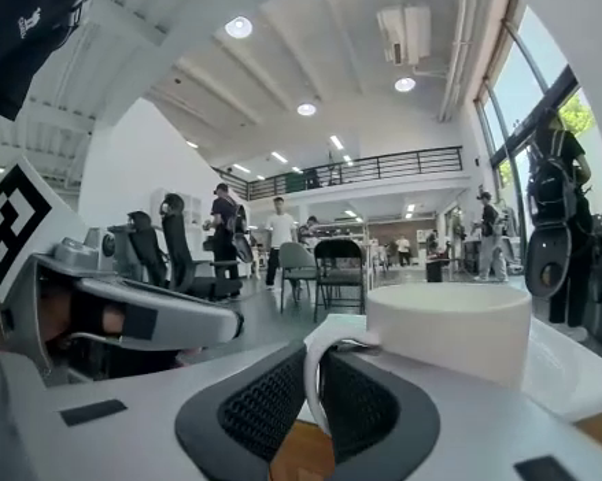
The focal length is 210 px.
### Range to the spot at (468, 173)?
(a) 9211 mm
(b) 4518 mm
b

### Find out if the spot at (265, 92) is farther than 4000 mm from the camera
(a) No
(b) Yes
b

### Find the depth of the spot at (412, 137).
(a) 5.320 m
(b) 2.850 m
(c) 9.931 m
a

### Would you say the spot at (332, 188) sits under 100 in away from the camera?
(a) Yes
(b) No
b

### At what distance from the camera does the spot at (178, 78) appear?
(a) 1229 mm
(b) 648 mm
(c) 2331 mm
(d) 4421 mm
d

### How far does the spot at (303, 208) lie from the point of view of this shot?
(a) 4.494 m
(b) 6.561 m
b

